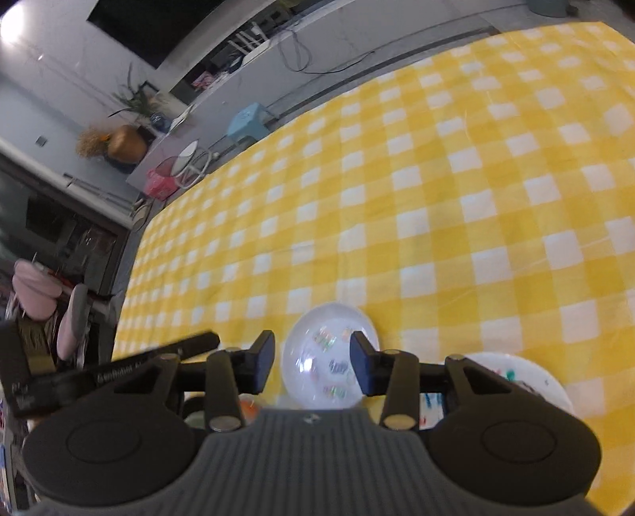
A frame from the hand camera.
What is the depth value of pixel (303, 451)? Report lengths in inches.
1.9 inches
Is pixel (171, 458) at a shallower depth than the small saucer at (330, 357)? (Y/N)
Y
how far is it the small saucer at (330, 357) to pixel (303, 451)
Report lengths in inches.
8.2 inches
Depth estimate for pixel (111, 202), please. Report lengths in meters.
2.131 meters
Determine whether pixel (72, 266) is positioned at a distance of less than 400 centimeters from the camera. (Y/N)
Y
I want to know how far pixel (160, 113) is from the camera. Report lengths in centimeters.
172.5 centimeters
